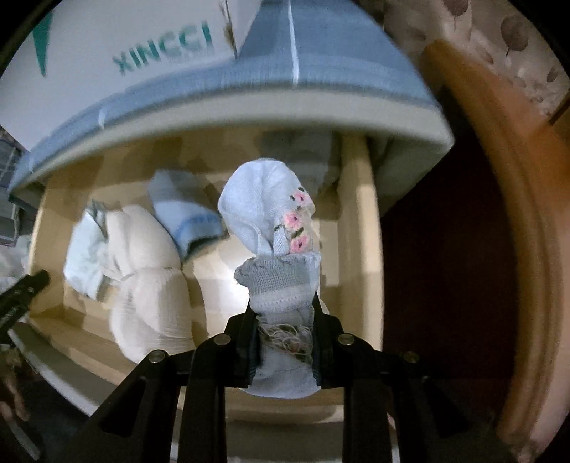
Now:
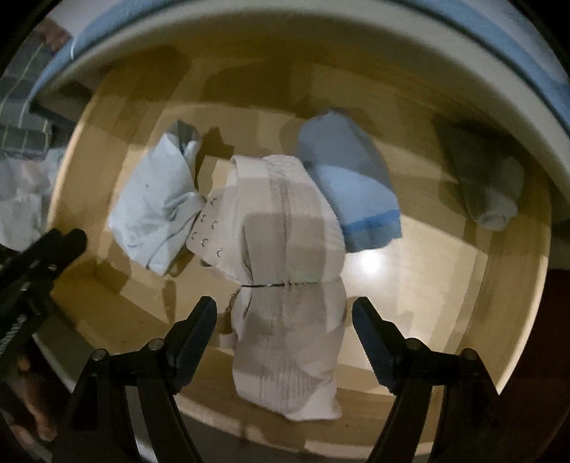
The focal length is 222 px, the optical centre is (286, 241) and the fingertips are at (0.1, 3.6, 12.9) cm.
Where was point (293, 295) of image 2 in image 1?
[137, 278]
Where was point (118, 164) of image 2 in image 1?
[68, 236]
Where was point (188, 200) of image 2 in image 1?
[101, 247]
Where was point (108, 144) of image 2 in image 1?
[60, 221]
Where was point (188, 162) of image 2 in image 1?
[98, 223]
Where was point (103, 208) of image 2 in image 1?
[62, 270]
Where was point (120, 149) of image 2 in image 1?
[68, 225]
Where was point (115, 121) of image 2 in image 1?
[61, 205]
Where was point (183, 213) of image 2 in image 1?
[99, 256]
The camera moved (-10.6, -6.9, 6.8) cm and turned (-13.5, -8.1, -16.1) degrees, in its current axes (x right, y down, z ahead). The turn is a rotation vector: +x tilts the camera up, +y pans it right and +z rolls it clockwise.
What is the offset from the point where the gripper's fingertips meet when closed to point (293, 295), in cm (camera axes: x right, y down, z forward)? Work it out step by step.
In image 1: (137, 278)
Lens distortion: too large to triangulate
Estimated depth ≈ 10.4 cm
Right of the camera = (x - centre x) * depth / focal length = (293 - 286) * 10.4 / 222 = 0.3 cm
Down from the camera = (y - centre y) * depth / focal length = (295 - 241) * 10.4 / 222 = 2.5 cm
Offset = (right, down, depth) - fingertips = (0.3, 2.5, 10.4) - (0.1, 3.6, 12.9) = (0.2, -1.1, -2.5) cm
Between the fingers? maybe
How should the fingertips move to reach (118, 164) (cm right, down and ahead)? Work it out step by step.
In image 1: (68, 236)
Lens distortion: too large to triangulate
Estimated depth ≈ 16.0 cm
Right of the camera ≈ -16.4 cm
Down from the camera ≈ -7.5 cm
Offset = (right, down, depth) - fingertips = (-16.4, -7.5, 16.0) - (0.1, 3.6, 12.9) = (-16.5, -11.1, 3.1) cm
Between the fingers? no
